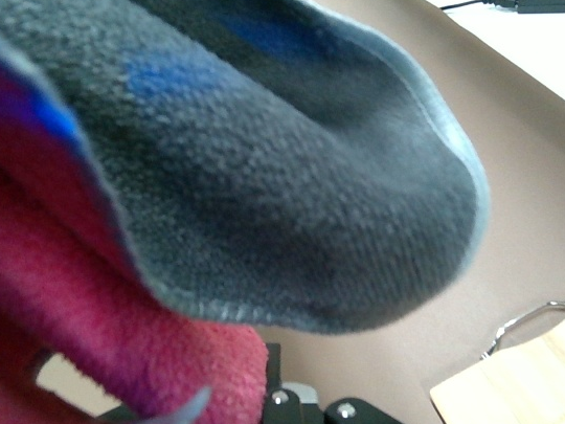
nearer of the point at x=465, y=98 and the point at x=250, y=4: point at x=250, y=4
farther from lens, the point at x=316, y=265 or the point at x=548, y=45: point at x=548, y=45
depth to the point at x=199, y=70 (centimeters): 7.9
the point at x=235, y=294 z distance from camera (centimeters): 8.6
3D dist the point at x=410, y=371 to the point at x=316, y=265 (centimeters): 37.6
